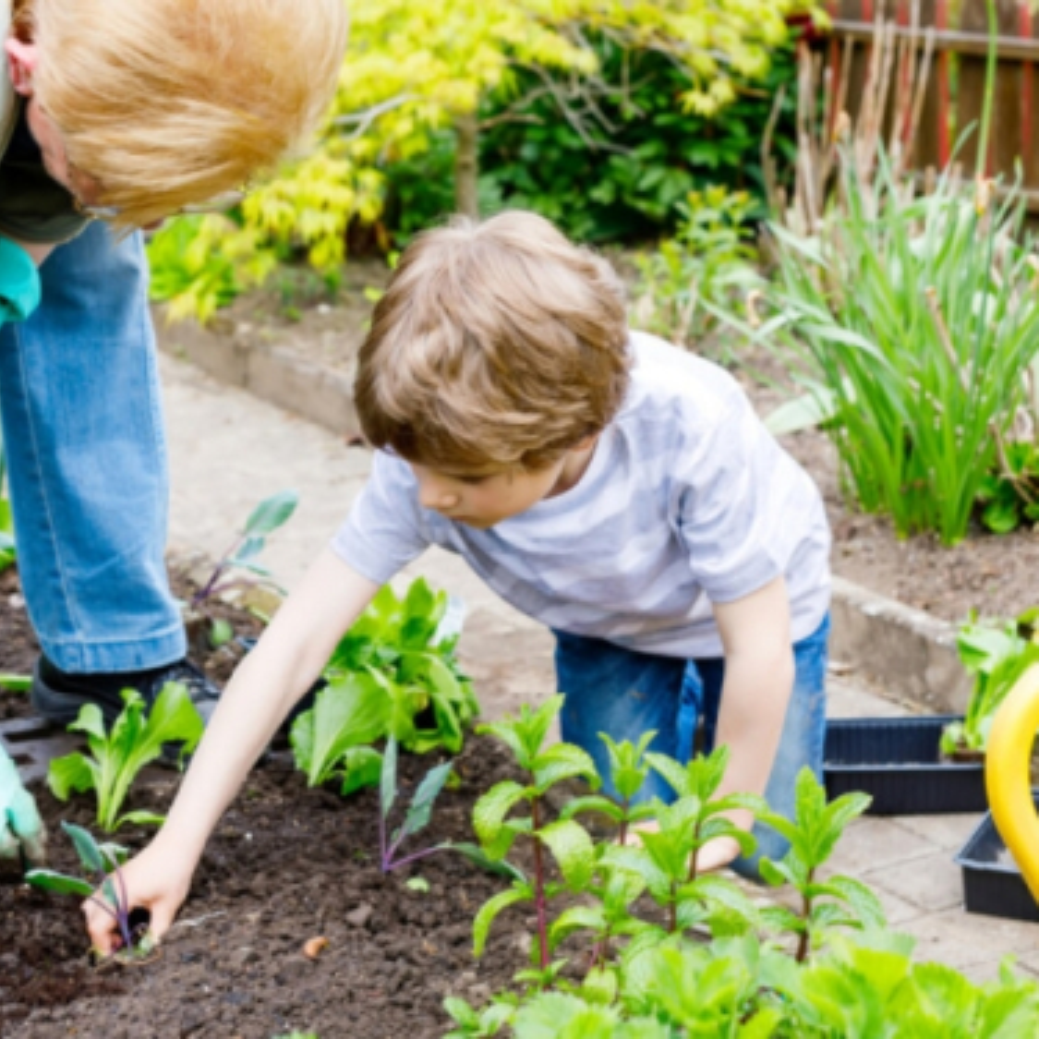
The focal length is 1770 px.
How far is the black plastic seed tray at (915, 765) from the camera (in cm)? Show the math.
Endpoints: (822, 773), (984, 768)
True size: about 24.4 cm
Apparent size = sqrt((984 - 822)^2 + (773 - 768)^2) = 162 px
Distance from the camera = focal length * true size / apparent size = 1770 * 24.4 / 162 = 266.6 cm
